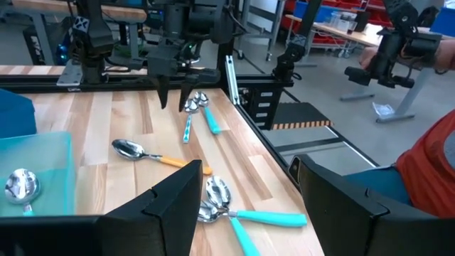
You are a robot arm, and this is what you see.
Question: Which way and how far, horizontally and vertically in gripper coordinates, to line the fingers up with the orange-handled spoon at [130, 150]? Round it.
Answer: It's 20 cm to the left and 12 cm down.

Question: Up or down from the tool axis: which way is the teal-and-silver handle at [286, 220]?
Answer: Go down.

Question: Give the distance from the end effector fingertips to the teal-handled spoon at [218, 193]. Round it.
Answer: Estimated at 27 cm.

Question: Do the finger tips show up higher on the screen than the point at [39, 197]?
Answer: Yes.

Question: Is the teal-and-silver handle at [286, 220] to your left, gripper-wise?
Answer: no

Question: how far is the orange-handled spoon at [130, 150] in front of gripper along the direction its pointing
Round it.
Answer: 29 cm in the pointing direction.

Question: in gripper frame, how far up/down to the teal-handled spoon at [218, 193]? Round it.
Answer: The up/down move of the end effector in its own frame that lines it up with the teal-handled spoon at [218, 193] is 16 cm down.

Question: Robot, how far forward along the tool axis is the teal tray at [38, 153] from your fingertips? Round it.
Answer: That'd be 23 cm.

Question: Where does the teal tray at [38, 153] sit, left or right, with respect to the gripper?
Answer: Hmm, left.

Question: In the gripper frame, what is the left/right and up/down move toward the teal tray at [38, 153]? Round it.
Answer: The alignment correction needed for the teal tray at [38, 153] in the gripper's own frame is 32 cm to the left and 10 cm down.

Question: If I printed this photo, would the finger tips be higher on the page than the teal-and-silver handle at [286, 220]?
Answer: Yes.

